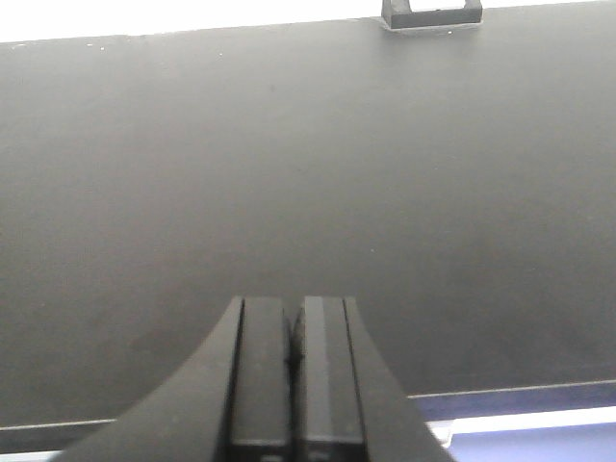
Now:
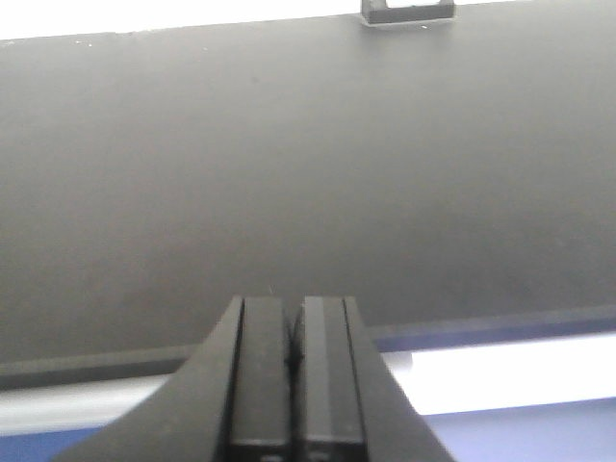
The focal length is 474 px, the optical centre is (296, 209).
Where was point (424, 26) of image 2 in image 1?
[449, 31]
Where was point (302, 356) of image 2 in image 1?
on the gripper
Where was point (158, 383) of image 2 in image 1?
hidden
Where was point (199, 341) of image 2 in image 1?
hidden
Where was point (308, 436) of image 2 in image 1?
on the gripper
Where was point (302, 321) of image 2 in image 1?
on the gripper
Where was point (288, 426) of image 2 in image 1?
on the gripper
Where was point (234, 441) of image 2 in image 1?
on the gripper
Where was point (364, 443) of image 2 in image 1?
on the gripper
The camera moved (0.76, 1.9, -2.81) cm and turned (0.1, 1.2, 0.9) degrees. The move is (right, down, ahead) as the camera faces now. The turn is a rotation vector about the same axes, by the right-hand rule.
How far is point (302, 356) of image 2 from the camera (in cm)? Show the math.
Match in image 1: it moves with the camera, so can't triangulate
Depth by eye ≈ 9.3 cm
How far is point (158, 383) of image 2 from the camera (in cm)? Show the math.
Match in image 1: hidden, so can't triangulate
Depth by eye ≈ 27.4 cm
